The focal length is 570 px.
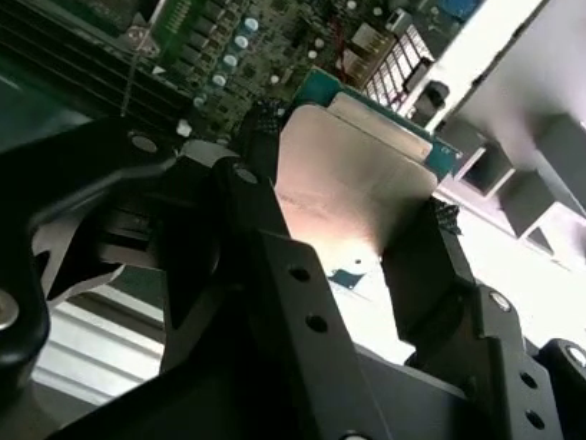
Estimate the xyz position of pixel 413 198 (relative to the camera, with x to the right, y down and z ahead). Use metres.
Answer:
(0.031, -0.006, 0.146)

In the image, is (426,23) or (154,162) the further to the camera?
(426,23)

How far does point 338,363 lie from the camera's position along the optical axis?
73 mm

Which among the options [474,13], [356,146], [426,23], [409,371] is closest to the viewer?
[409,371]

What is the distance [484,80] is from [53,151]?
13.31 inches

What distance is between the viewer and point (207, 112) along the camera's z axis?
1.228ft

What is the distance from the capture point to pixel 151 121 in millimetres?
379

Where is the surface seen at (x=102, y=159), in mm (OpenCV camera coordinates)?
(-32, -10, 97)

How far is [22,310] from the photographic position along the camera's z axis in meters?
0.066

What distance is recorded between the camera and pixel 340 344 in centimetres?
7.6

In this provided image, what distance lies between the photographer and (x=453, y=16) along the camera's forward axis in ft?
0.750

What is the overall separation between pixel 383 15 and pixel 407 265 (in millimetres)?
232

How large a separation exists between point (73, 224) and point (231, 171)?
0.031 metres

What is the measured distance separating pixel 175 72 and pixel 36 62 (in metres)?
0.088

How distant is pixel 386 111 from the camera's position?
0.137 m

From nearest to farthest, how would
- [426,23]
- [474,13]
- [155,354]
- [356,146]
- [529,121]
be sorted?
[356,146] < [474,13] < [426,23] < [529,121] < [155,354]

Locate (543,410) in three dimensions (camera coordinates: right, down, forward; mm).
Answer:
(38, 29, 86)

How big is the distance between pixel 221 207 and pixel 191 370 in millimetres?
34

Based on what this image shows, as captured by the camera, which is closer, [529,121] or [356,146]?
[356,146]

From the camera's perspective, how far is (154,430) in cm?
6.3

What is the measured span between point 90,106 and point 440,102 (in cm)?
25.1

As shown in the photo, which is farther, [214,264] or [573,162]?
[573,162]

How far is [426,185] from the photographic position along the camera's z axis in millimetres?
144
